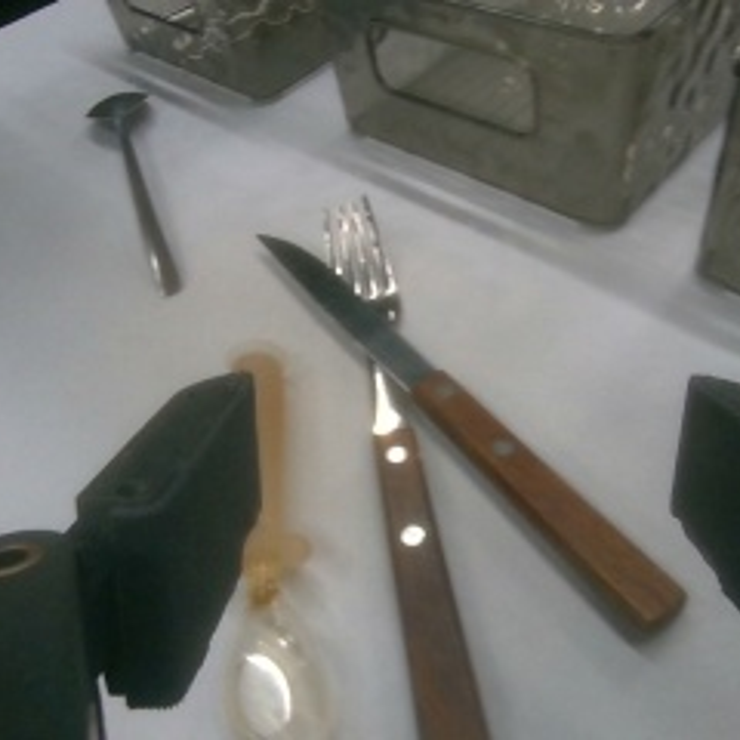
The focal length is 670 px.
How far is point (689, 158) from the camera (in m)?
0.281
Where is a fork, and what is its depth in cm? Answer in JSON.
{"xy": [445, 689], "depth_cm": 15.7}
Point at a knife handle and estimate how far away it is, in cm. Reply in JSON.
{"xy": [627, 578], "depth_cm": 16.7}
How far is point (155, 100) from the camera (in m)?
0.380
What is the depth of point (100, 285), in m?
0.284
